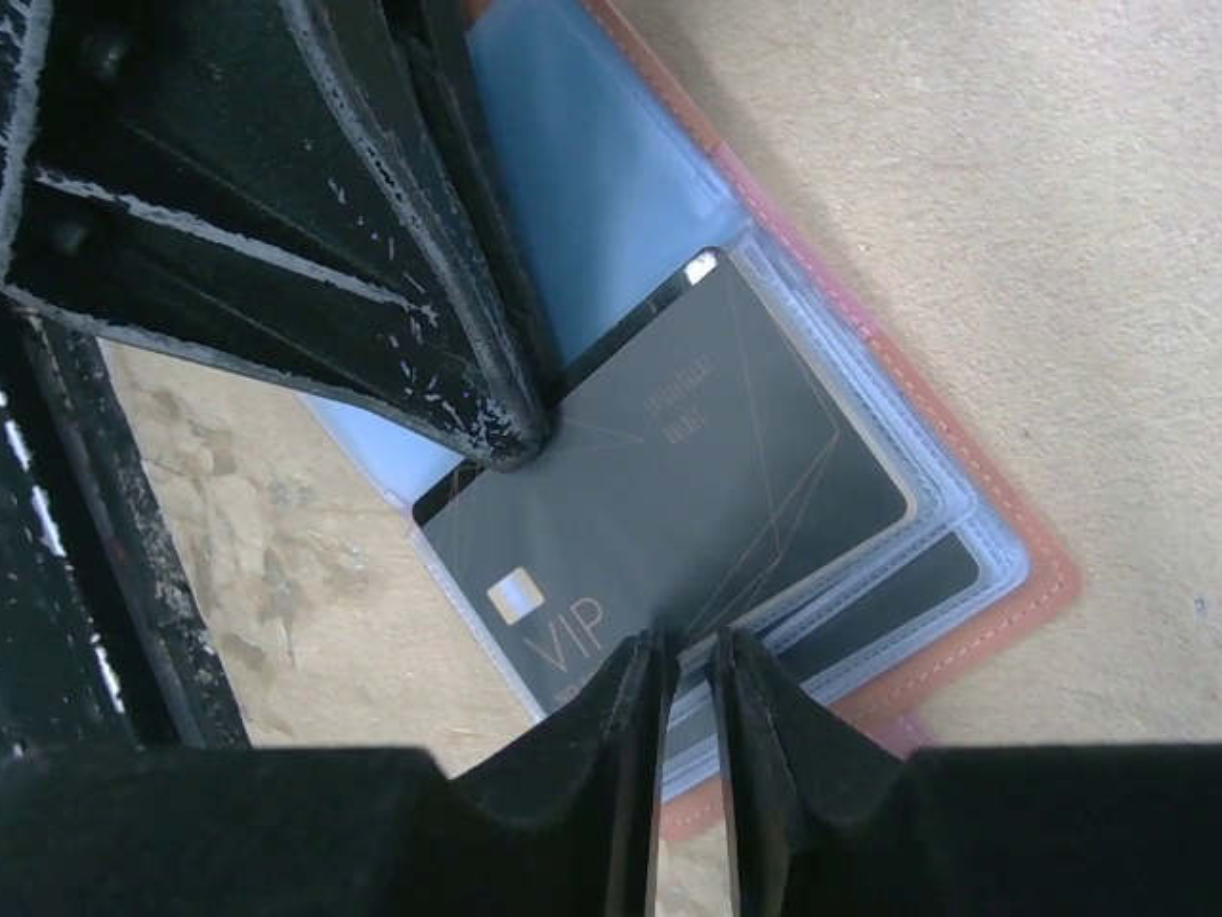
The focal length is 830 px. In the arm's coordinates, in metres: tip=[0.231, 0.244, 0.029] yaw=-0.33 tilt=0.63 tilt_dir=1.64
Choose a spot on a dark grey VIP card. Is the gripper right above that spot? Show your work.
Dark grey VIP card: pixel (709, 488)
Going straight down, the gripper lands at: (697, 611)
Offset right in the picture: about 0.002 m
Offset up in the picture: about 0.023 m
Picture right, in the arm's axes = (cos(yaw), sin(yaw)) = (cos(-0.33), sin(-0.33)) = (0.946, -0.324)
Picture up, in the arm's axes = (-sin(yaw), cos(yaw)) = (0.324, 0.946)
Move = offset right * picture right + offset up * picture up = 0.002 * (0.946, -0.324) + 0.023 * (0.324, 0.946) = (0.009, 0.021) m
New position = tip + move = (0.231, 0.244) + (0.009, 0.021) = (0.240, 0.265) m
Length of the move = sqrt(0.009^2 + 0.021^2) = 0.023 m
Lined up (within 0.02 m)? 0.023 >= 0.02, so no
